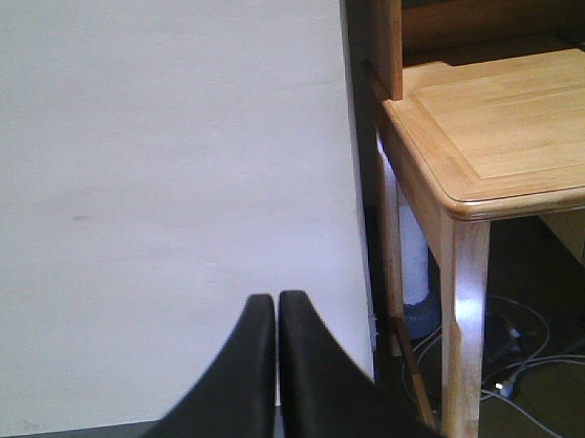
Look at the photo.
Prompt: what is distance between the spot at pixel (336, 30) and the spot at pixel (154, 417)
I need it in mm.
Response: approximately 830 mm

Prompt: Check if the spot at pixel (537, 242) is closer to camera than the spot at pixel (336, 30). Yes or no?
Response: no

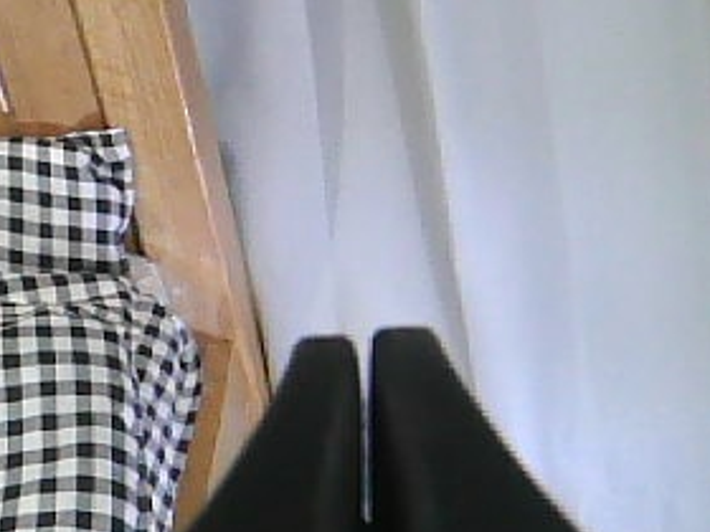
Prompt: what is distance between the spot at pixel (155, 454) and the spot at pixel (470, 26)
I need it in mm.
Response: approximately 372 mm

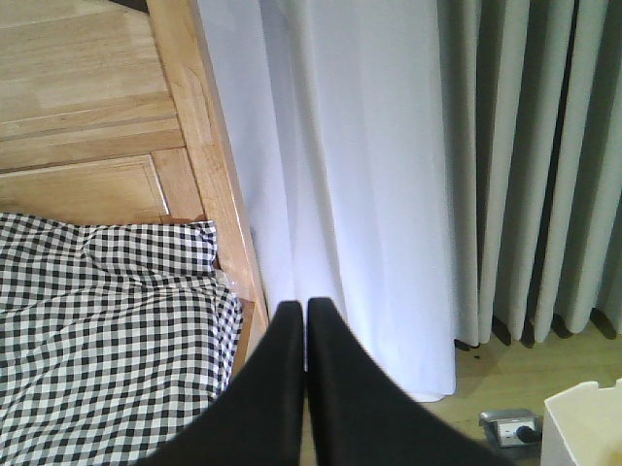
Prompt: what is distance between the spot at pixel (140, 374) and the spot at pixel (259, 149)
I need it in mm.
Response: approximately 474 mm

